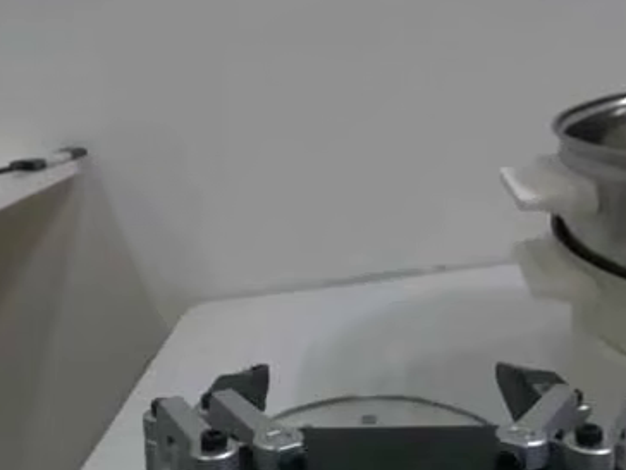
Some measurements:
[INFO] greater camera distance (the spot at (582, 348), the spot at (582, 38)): The spot at (582, 38).
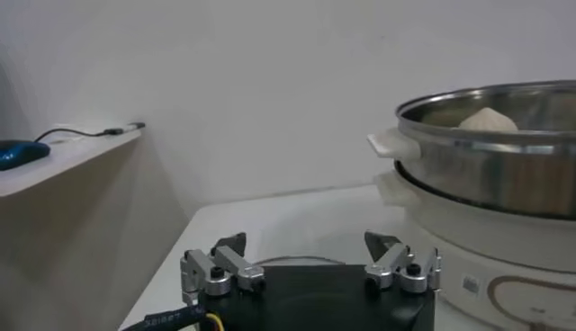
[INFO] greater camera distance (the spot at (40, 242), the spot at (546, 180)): The spot at (40, 242).
